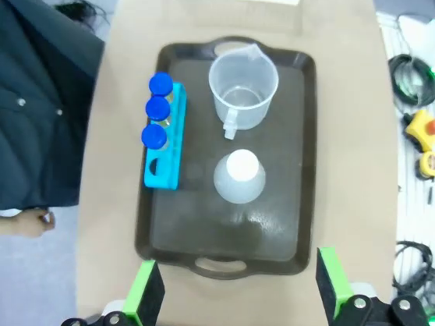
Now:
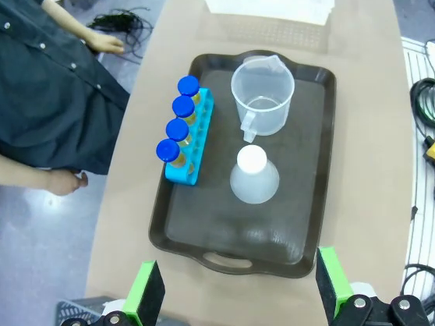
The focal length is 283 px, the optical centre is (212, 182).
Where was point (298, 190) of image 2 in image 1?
[285, 184]
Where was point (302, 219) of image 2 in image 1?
[291, 214]
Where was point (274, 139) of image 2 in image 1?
[254, 132]
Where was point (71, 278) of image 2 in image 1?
[52, 282]
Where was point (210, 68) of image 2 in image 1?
[179, 57]
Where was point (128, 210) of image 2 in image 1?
[107, 223]
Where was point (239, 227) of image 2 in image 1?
[228, 228]
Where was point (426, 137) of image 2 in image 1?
[404, 114]
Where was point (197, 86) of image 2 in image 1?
[171, 84]
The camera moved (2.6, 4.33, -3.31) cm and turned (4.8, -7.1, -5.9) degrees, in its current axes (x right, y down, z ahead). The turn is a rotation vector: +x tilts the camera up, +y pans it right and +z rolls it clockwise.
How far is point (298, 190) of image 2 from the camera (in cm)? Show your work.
Match in image 1: (285, 184)
Lens distortion: small
Without the rotation = (285, 184) rotated by (-4.8, 7.1, 5.9) degrees = (322, 218)
Parallax in y = 218 - 190 = 28 px
Pixels from centre = 218 - 182 = 36 px
Depth = (focal length × move down - pixels from centre × move ahead) / parallax = (283 × 4.33 - 36 × (-3.31)) / 28 = (1225.39 - (-119.16)) / 28 = 1344.55 / 28 = 48.0 cm
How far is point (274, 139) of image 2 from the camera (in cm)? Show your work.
Match in image 1: (254, 132)
Lens distortion: small
Without the rotation = (254, 132) rotated by (-4.8, 7.1, 5.9) degrees = (294, 162)
Parallax in y = 162 - 139 = 23 px
Pixels from centre = 162 - 182 = -20 px
Depth = (focal length × move down - pixels from centre × move ahead) / parallax = (283 × 4.33 - (-20) × (-3.31)) / 23 = (1225.39 - 66.2) / 23 = 1159.19 / 23 = 50.4 cm
